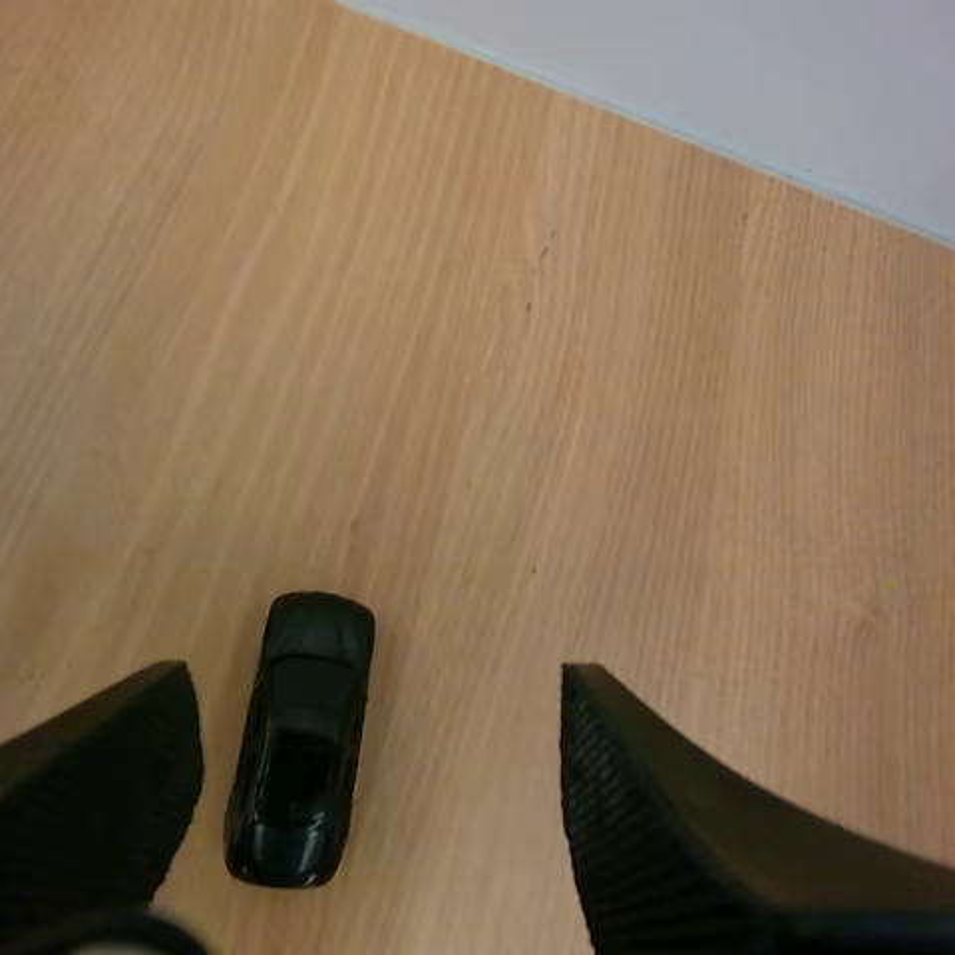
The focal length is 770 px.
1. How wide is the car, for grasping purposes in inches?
1.0 inches.
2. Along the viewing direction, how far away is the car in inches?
6.7 inches.
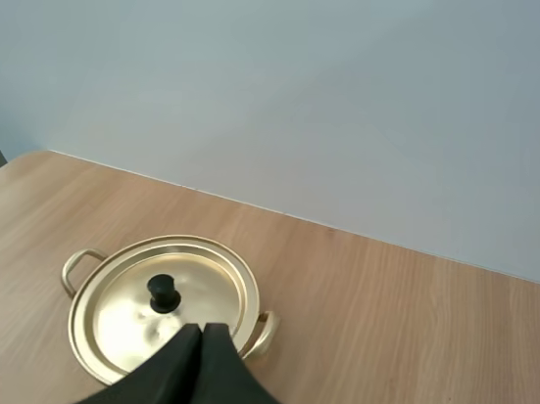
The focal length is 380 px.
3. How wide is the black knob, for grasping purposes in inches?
0.9 inches.
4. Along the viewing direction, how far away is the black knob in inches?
12.9 inches.
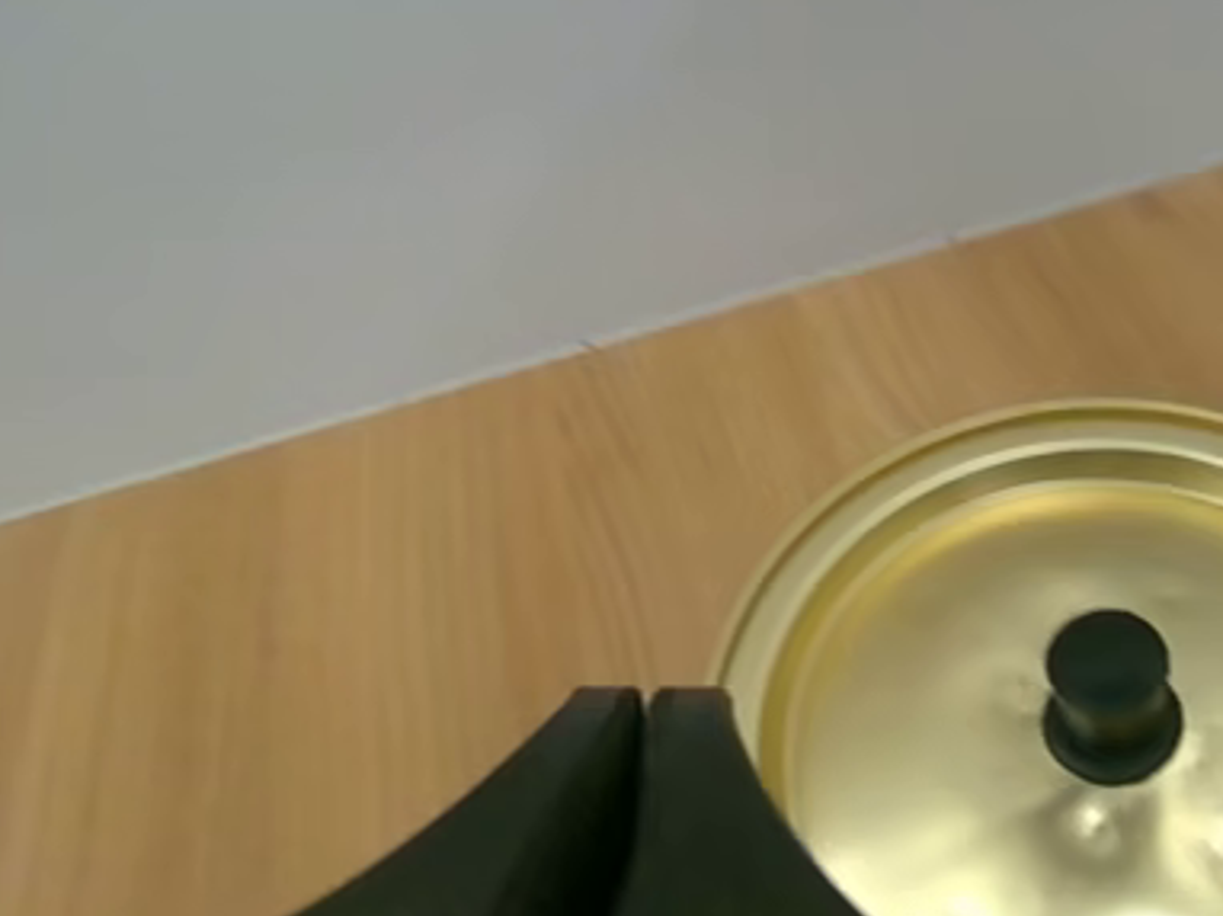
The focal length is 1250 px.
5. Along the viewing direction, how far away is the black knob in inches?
9.1 inches.
